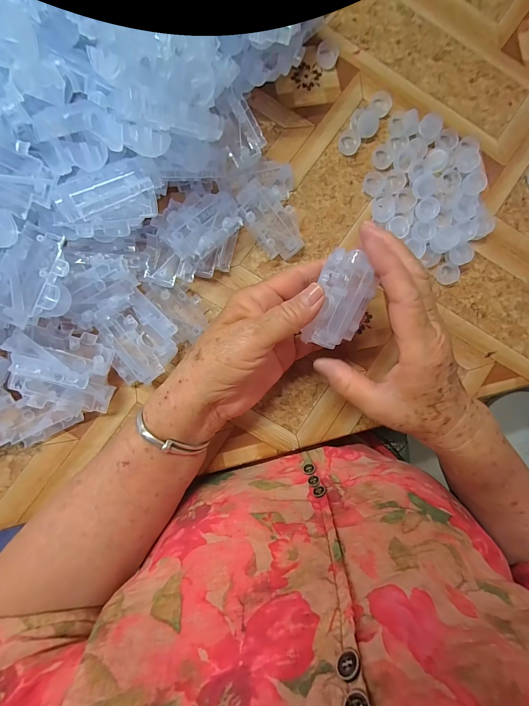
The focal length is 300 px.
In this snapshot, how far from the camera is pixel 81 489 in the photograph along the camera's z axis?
0.21 metres

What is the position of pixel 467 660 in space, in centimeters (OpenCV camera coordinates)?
(9.2, 13.9, 13.6)

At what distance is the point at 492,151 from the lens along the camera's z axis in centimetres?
31.3

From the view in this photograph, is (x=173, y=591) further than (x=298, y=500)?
No

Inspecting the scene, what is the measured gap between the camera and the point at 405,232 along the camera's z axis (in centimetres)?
28.5

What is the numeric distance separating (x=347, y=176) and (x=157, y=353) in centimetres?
24.5

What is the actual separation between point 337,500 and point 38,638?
0.21 m

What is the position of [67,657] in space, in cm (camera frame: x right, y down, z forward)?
(-10.9, 16.8, 16.6)

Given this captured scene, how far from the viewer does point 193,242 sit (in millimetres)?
241

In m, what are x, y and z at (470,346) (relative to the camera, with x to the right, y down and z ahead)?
(0.204, -0.007, 0.296)

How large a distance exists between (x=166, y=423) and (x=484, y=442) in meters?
0.23

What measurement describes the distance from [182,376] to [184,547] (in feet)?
0.40

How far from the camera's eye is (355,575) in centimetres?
18.7

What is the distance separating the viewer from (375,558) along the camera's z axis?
19.7 centimetres

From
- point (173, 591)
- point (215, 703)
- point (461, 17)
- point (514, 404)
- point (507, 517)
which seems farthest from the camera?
point (514, 404)

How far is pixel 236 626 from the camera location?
166 millimetres

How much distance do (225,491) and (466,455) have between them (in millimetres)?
192

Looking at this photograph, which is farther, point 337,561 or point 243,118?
point 243,118

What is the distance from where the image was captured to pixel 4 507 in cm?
25.0

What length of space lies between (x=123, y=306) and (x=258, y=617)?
222 millimetres

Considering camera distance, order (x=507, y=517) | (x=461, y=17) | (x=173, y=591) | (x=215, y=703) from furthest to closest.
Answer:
1. (x=461, y=17)
2. (x=507, y=517)
3. (x=173, y=591)
4. (x=215, y=703)

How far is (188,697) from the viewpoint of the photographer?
14.2 centimetres

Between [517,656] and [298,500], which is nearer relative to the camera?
[517,656]
